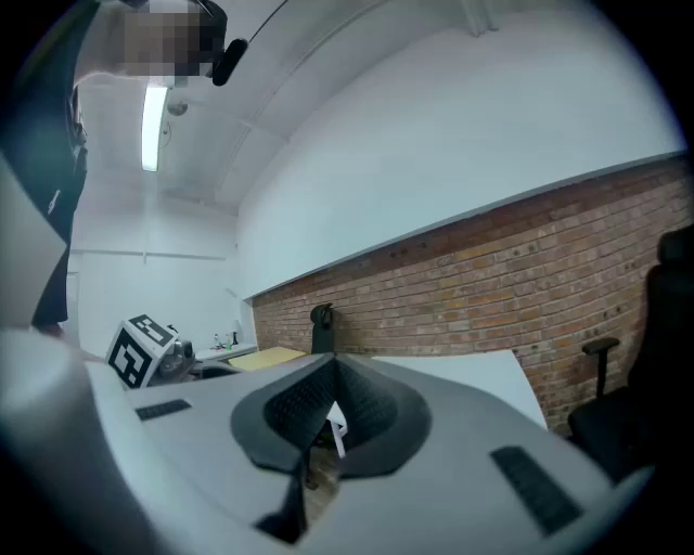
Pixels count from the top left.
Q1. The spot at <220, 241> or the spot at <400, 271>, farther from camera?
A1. the spot at <220, 241>

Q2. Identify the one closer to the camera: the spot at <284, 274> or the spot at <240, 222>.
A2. the spot at <284, 274>

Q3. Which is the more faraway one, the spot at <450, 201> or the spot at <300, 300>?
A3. the spot at <300, 300>

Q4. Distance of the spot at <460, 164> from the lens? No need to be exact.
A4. 0.6m

